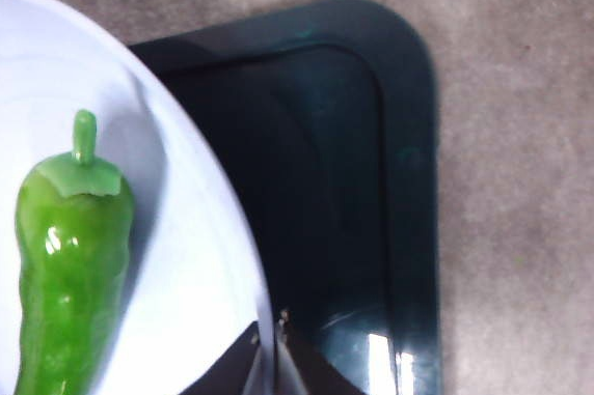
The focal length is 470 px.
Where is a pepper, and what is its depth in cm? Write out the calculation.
Pixel: (70, 276)
Edges: (21, 268), (124, 274)
Size in pixels = sqrt((124 - 21)**2 + (274 - 268)**2) = 103 px
Real size ~ 3.1 cm
Distance = focal length * real size / size in pixels = 470 * 3.1 / 103 = 14.1 cm
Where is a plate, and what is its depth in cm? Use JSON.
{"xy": [188, 276], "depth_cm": 15.3}
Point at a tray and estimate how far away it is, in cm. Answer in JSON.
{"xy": [345, 202], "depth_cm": 13.4}
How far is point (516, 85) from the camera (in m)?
0.112
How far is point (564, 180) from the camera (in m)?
0.113
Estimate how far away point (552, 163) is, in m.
0.113
